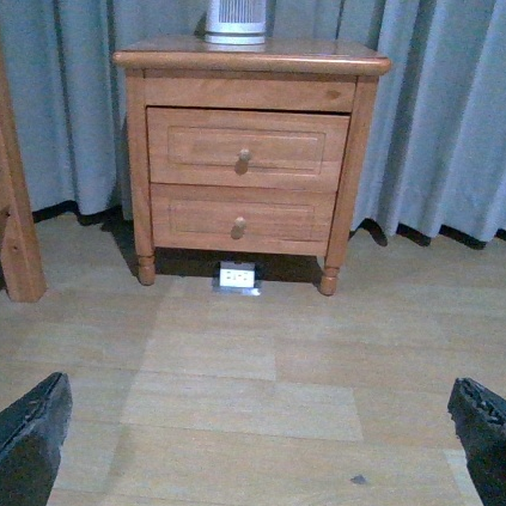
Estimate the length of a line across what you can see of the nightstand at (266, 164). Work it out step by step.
Physical span ≈ 43.9 cm
Opposite edges: (130, 158), (361, 169)
Span in pixels = sqrt((361 - 130)^2 + (169 - 158)^2) = 231 px
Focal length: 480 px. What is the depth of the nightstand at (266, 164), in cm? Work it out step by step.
Depth = focal length * physical span / span in pixels = 480 * 43.9 / 231 = 91.2 cm
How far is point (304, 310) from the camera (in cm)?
105.1
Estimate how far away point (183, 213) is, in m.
0.969
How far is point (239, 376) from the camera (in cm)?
86.7
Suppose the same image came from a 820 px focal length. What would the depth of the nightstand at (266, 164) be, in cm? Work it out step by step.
Depth = focal length * physical span / span in pixels = 820 * 43.9 / 231 = 155.8 cm
